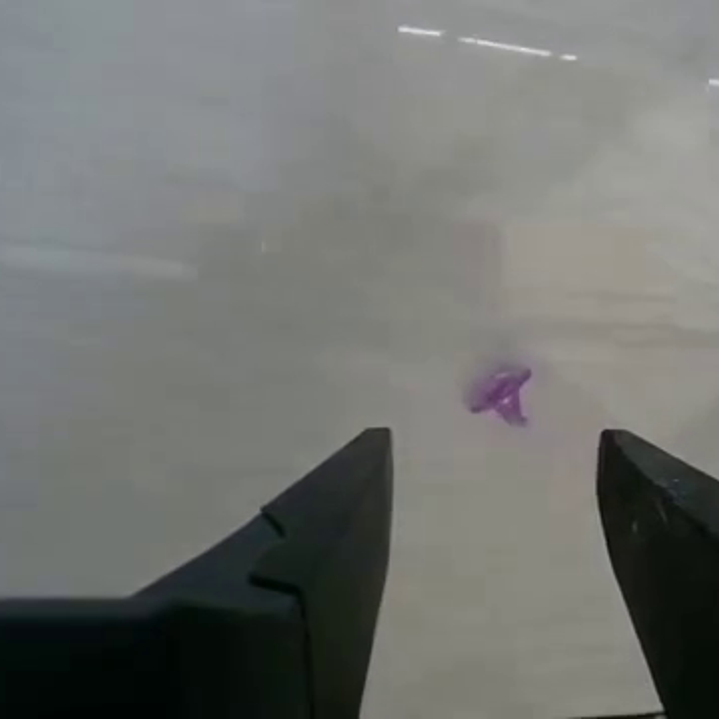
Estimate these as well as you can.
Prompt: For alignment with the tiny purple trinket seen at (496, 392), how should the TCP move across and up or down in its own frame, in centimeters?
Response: Right by 0.5 cm / down by 3.4 cm.

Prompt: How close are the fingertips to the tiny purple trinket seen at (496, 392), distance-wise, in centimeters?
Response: About 11.3 cm.

